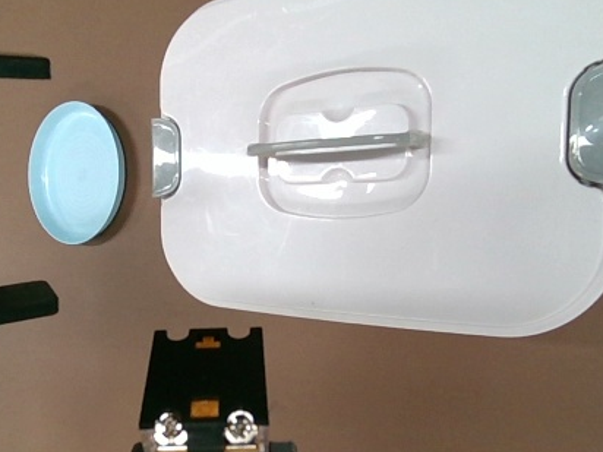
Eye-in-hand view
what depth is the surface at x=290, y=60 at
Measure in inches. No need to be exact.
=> Depth: 16 inches.
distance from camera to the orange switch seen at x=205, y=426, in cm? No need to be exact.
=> Roughly 12 centimeters.
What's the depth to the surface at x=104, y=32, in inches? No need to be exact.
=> Maybe 28 inches.
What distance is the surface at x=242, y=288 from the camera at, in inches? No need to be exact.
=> About 17 inches.
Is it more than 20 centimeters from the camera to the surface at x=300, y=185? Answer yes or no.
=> yes
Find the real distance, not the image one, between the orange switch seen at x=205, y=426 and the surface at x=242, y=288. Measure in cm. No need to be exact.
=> approx 32 centimeters
